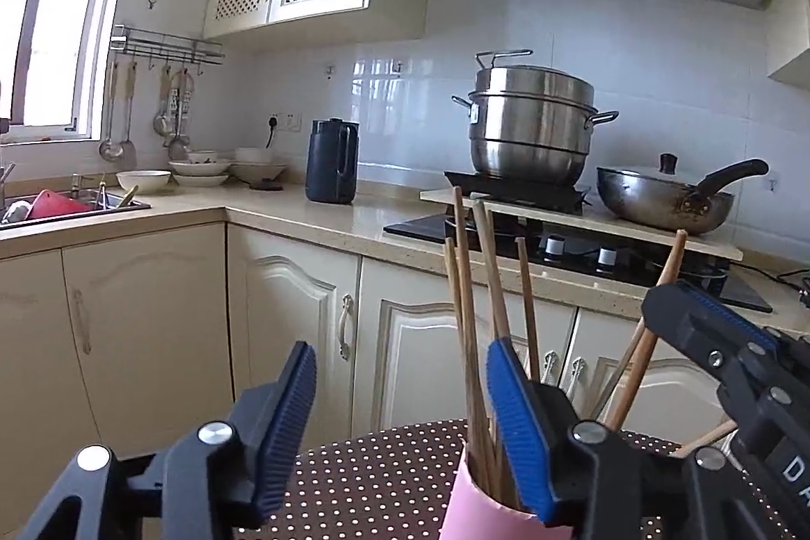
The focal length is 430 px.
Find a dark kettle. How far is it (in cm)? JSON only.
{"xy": [331, 160], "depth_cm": 112.1}
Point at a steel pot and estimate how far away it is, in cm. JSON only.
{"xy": [535, 126], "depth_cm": 80.3}
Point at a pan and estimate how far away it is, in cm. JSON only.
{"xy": [664, 199], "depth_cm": 66.0}
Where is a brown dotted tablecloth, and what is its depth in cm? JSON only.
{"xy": [368, 508], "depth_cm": 28.1}
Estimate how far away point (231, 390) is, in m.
1.08
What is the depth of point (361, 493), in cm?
29.7
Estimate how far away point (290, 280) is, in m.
0.91
